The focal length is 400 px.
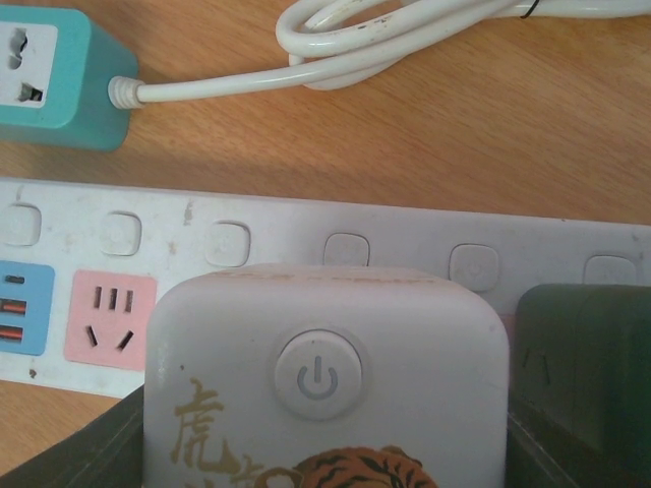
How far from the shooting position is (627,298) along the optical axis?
0.077 meters

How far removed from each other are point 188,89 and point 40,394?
151mm

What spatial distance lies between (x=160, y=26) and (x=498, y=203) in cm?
17.0

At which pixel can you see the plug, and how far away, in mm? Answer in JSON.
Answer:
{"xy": [323, 376], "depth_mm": 57}

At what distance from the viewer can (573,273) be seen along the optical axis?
0.127 meters

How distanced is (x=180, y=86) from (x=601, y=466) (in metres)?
0.175

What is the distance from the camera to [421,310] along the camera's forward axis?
0.195 ft

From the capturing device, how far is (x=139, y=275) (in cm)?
14.4

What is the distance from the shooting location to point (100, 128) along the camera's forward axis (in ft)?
0.548

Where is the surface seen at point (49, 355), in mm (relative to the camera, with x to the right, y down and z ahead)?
(-101, 42, 147)

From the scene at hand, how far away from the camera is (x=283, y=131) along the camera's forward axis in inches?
6.78

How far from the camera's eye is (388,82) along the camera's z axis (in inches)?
6.61

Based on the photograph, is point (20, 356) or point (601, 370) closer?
point (601, 370)

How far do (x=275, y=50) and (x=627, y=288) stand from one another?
0.157 meters

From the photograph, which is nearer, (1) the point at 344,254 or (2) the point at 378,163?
(1) the point at 344,254

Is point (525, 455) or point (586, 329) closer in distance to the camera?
point (525, 455)

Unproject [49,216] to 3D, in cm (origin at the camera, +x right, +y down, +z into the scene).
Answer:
(-10.4, -1.0, 15.1)

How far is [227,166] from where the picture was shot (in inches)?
6.87
